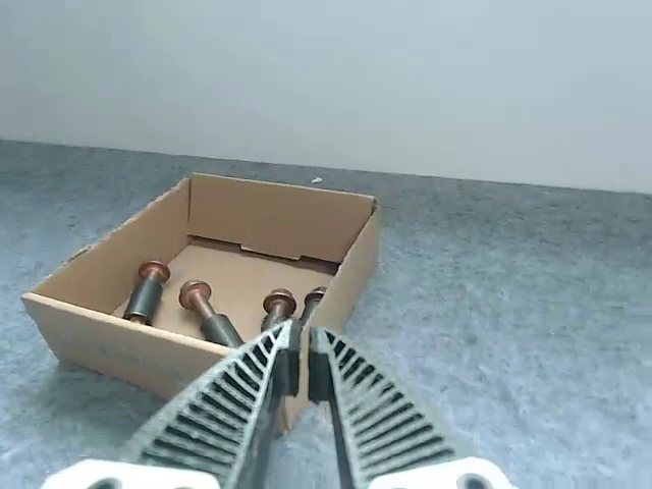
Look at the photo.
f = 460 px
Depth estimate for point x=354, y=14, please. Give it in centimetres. about 38.8 centimetres
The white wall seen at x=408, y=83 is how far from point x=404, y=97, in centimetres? about 1.3 centimetres
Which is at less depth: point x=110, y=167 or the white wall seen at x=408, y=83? the white wall seen at x=408, y=83
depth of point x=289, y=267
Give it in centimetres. about 33.2 centimetres
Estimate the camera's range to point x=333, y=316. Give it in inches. about 9.9 inches
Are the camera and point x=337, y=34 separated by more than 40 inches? no
